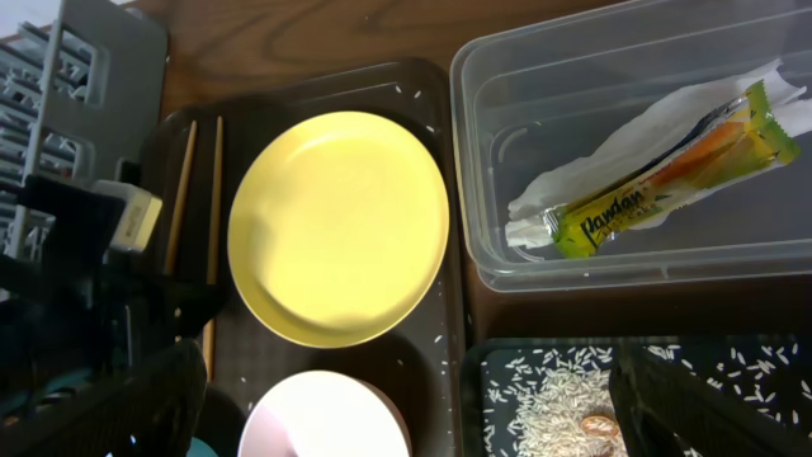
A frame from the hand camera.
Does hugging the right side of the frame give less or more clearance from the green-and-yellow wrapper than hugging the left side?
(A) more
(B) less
(B)

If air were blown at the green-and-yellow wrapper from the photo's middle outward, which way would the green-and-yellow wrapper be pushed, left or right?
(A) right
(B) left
(A)

